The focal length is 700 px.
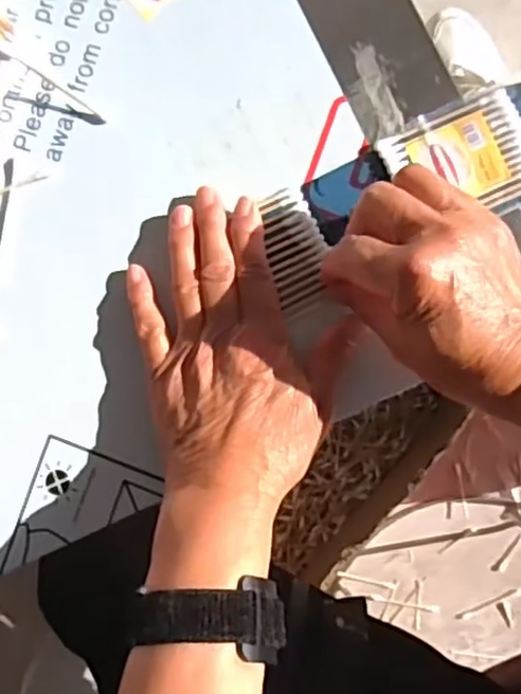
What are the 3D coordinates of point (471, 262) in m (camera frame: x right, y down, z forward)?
(0.092, -0.037, 0.306)

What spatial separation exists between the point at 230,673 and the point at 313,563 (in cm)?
53.0

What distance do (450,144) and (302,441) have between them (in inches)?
7.00

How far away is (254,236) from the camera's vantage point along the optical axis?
0.374 meters

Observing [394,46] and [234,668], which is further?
[394,46]

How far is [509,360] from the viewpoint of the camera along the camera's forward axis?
303 mm

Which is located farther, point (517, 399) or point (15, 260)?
point (15, 260)

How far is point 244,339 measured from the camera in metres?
0.360

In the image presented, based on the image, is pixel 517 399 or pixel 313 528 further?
pixel 313 528

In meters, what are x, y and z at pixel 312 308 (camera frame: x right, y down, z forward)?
(0.029, -0.021, 0.383)

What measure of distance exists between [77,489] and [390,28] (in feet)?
1.018

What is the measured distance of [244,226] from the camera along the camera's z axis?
0.373 m

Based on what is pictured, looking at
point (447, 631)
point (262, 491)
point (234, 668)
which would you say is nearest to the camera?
point (234, 668)

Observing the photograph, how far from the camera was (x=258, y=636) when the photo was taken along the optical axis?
301 mm

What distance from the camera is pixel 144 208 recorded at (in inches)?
15.55

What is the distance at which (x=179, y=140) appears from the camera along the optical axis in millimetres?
396

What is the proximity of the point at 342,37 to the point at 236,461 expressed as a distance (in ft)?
0.794

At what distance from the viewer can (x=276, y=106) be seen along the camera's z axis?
39.2 cm

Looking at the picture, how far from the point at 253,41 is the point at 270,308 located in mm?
155

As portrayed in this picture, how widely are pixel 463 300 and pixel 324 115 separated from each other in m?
0.149

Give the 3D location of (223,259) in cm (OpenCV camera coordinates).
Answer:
(-1.9, -4.6, 37.0)

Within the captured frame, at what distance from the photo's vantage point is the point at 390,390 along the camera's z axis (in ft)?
1.272

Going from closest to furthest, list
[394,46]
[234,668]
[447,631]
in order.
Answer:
[234,668] < [394,46] < [447,631]
